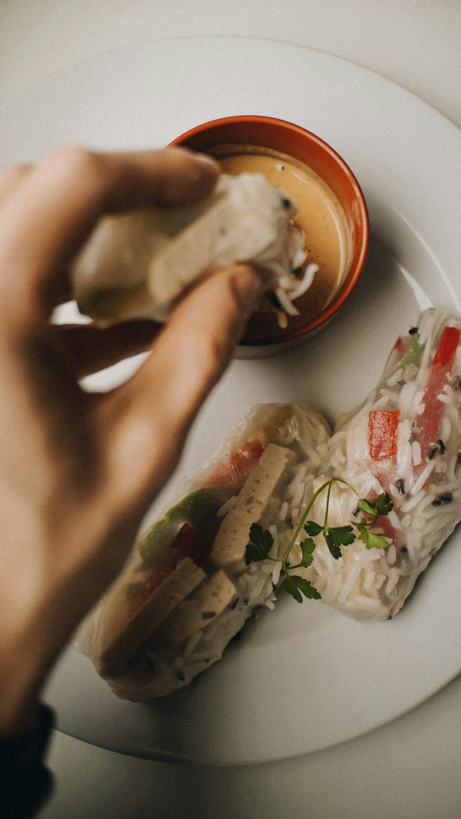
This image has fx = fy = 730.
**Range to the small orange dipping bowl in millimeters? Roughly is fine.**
Approximately 244 millimetres.

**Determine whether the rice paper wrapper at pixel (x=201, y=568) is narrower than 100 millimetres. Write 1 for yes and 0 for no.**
1

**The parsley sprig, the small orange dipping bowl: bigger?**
The small orange dipping bowl, I'd say.

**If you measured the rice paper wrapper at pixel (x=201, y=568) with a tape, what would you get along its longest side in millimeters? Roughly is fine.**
Maybe 112 millimetres.

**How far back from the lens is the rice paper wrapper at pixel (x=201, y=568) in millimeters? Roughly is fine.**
It's roughly 231 millimetres from the lens.

